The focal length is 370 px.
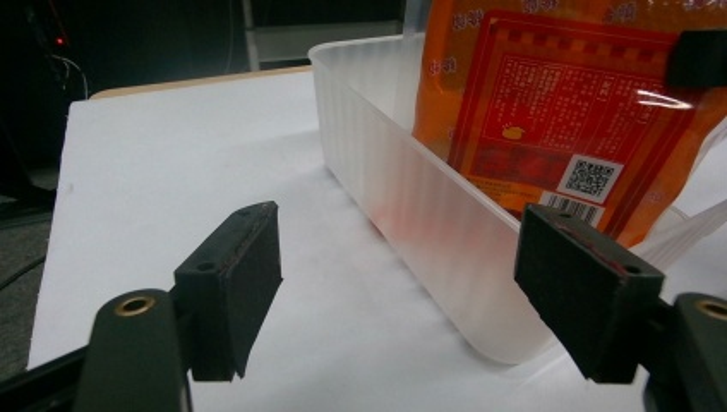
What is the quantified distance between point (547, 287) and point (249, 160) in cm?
27.9

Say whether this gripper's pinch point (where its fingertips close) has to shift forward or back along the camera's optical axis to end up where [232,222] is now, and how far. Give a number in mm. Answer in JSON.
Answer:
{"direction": "back", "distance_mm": 26}

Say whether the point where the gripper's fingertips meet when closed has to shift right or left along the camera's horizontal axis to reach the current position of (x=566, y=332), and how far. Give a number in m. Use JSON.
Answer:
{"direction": "right", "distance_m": 0.035}

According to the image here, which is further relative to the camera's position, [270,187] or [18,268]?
[18,268]

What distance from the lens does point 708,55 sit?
0.533 feet

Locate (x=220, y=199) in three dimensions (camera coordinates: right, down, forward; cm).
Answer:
(-10.7, -0.5, 27.8)

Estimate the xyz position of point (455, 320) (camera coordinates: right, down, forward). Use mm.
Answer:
(49, 60, 198)

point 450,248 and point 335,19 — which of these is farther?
point 335,19

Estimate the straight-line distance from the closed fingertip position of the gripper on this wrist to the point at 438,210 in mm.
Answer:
68

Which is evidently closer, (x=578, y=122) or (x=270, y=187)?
(x=578, y=122)

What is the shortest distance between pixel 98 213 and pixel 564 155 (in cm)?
30.4

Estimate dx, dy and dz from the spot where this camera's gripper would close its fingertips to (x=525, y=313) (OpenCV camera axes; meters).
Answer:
(0.058, 0.037, 0.041)

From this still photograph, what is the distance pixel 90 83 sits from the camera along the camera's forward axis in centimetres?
158.2

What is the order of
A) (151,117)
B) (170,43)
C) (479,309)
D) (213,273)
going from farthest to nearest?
(170,43), (151,117), (479,309), (213,273)

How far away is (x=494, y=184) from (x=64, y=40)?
1.931 metres

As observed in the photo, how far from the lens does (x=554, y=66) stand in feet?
0.607

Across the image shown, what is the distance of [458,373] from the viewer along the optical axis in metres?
0.186

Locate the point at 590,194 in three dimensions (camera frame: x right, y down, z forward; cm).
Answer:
(12.6, -0.6, 20.5)

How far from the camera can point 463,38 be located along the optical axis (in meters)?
0.192

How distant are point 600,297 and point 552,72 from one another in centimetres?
15.1

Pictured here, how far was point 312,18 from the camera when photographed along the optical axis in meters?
1.666

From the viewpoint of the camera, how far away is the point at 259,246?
8.5 centimetres

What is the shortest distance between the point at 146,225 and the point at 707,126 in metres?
0.327

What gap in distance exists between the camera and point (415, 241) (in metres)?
0.209

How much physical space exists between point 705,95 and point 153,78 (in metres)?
1.808

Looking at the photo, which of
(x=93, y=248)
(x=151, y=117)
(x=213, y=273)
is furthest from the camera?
(x=151, y=117)

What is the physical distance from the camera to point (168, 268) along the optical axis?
0.227 metres
